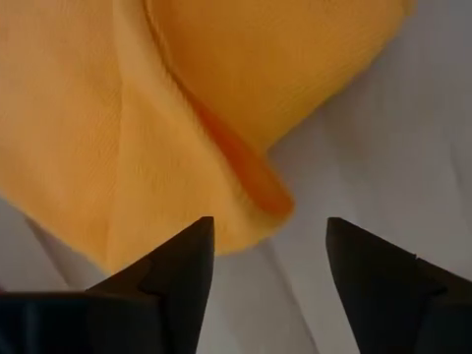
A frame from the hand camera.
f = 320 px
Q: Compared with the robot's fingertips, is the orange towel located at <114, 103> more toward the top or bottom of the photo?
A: Top.
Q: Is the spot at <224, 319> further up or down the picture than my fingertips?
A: Down.
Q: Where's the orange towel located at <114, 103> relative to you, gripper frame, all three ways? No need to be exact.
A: Left 72 millimeters, then up 38 millimeters, then forward 55 millimeters.
